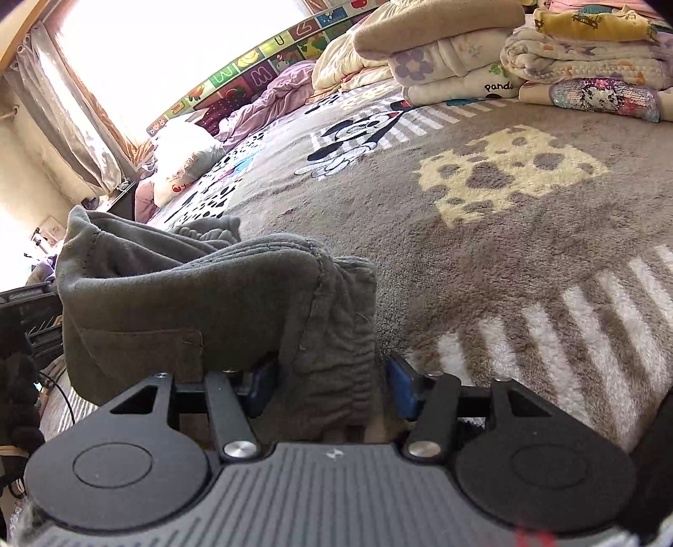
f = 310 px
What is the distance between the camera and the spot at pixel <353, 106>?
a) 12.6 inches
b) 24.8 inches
b) 24.8 inches
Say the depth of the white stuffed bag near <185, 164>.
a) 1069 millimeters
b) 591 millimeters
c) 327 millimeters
a) 1069 millimeters
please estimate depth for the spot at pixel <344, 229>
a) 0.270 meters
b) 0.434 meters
a) 0.270 meters
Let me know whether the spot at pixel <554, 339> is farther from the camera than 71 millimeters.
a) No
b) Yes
b) Yes
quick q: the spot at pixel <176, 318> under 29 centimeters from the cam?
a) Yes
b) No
a) Yes
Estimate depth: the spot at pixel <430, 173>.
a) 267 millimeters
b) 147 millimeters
a) 267 millimeters
